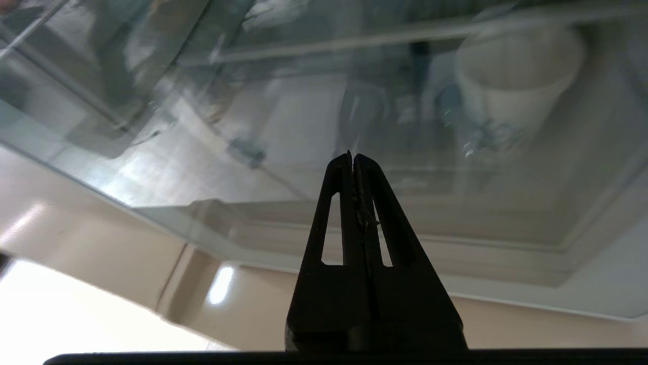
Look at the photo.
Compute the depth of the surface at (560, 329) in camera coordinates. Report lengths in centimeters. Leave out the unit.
26.7

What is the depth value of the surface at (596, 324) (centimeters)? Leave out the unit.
26.1

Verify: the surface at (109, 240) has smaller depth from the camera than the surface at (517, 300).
no

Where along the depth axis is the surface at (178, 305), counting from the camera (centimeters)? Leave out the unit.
38.2

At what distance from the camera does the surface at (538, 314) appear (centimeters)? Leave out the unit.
27.5

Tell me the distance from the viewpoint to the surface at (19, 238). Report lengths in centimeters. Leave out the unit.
56.4

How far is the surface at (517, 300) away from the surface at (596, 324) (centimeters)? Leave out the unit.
5.8

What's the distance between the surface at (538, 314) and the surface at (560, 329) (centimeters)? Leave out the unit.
1.8

